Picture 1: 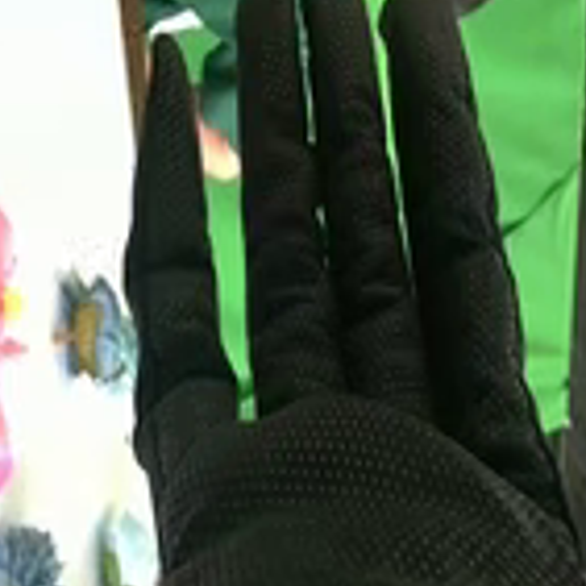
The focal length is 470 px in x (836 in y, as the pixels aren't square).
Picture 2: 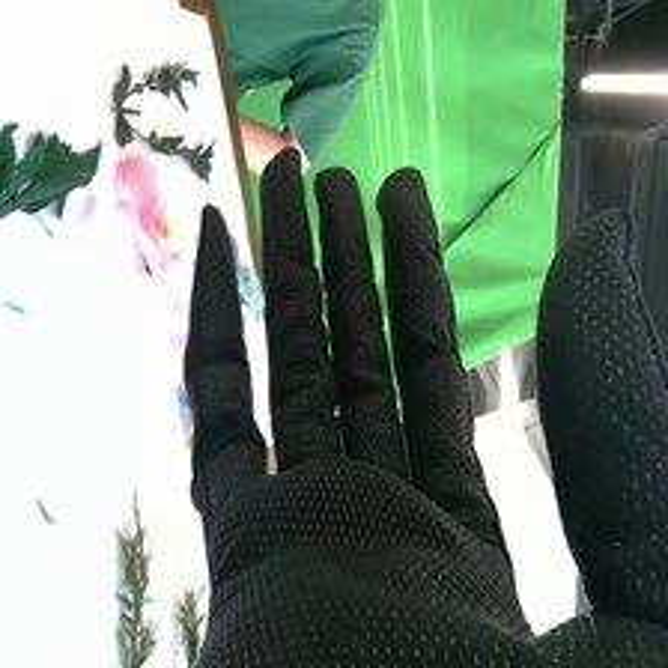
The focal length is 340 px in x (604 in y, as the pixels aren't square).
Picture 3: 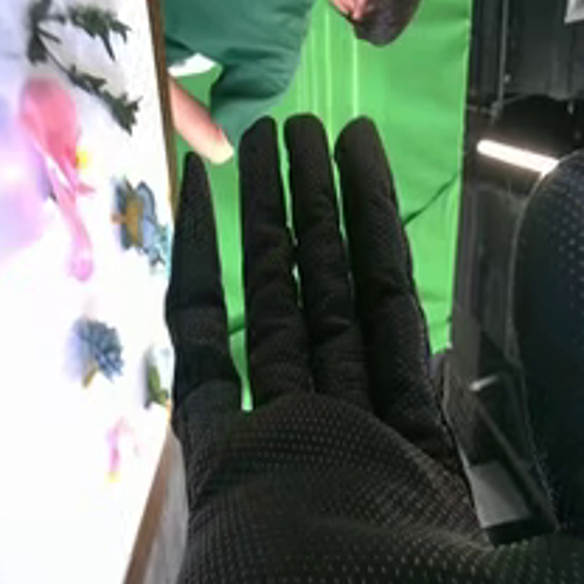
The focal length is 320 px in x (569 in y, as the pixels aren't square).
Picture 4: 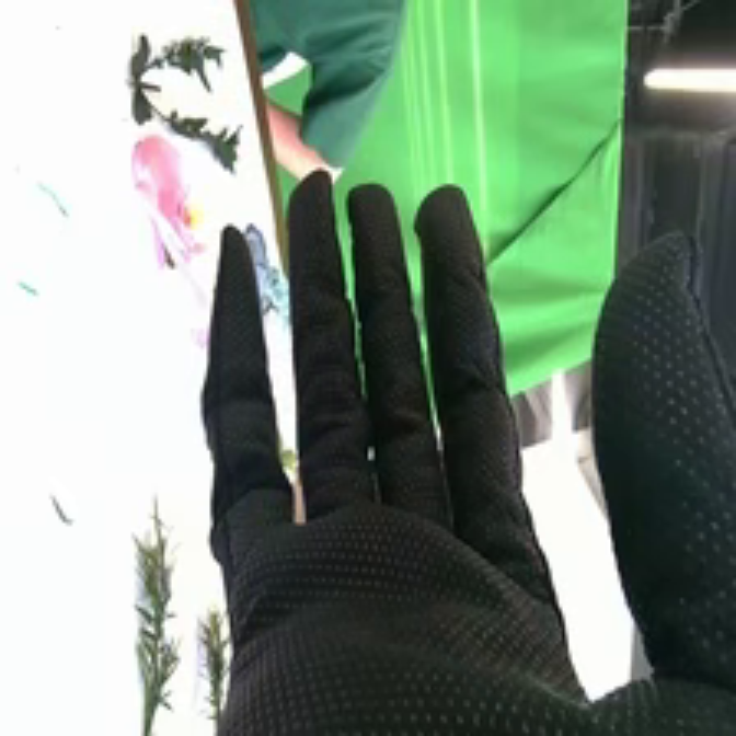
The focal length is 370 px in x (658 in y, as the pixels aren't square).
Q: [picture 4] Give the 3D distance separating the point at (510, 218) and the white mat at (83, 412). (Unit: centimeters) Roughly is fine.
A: 168
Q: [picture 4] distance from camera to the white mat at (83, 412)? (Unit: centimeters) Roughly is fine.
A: 16
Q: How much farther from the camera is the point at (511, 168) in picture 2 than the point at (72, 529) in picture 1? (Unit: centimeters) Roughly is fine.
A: 129
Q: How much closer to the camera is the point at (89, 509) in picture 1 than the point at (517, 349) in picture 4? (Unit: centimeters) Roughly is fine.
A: 141
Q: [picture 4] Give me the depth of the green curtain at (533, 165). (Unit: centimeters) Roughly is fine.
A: 158
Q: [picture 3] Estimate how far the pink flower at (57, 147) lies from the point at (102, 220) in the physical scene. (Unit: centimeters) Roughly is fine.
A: 6
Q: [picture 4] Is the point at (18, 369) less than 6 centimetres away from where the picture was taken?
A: No.
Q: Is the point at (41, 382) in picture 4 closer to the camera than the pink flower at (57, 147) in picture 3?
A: Yes.
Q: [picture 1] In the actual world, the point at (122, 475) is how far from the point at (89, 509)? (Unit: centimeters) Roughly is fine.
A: 5
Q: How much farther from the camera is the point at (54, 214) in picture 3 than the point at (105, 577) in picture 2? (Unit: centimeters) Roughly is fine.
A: 5
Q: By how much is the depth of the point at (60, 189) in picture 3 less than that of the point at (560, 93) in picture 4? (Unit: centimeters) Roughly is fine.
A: 130
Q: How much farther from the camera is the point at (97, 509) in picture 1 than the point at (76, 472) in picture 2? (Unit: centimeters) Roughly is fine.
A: 19
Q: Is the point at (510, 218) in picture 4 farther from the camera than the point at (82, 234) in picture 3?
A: Yes.
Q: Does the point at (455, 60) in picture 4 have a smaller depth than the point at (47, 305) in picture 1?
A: No.
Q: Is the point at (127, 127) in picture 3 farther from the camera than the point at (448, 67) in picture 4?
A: No.
